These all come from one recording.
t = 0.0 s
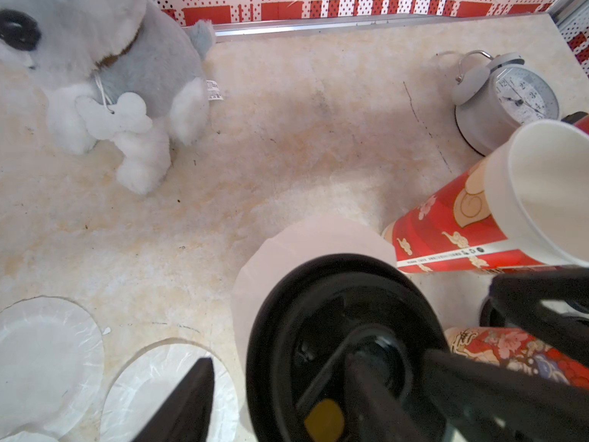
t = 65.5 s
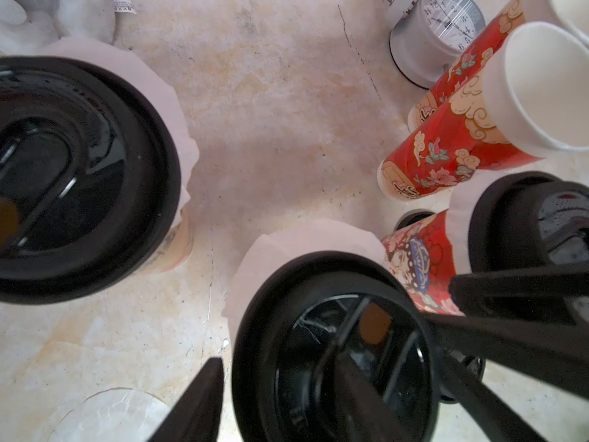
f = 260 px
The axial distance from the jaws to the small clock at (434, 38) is 12.9 inches.
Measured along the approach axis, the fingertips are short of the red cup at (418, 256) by 3.6 inches.
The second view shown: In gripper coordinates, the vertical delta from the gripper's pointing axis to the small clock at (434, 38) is 5.4 inches up.
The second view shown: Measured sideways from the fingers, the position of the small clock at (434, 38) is 7.8 inches to the right.
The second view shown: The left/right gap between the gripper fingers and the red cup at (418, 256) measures 3.9 inches to the right.
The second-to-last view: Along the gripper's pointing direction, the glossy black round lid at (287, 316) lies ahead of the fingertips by 0.4 inches.
